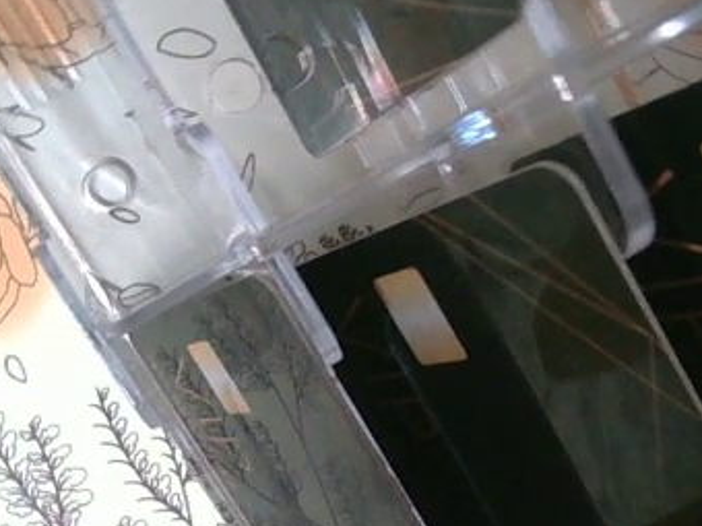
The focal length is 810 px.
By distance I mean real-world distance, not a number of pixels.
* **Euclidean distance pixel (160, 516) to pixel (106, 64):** 7.2 centimetres
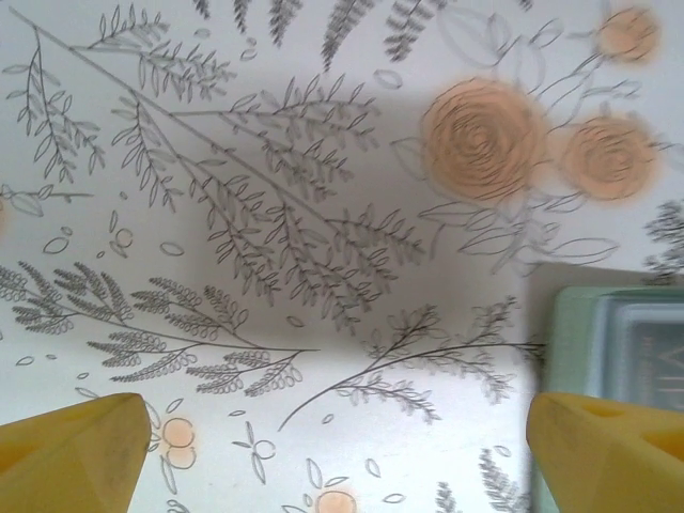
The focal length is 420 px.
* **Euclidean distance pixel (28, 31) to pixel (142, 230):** 7.7 centimetres
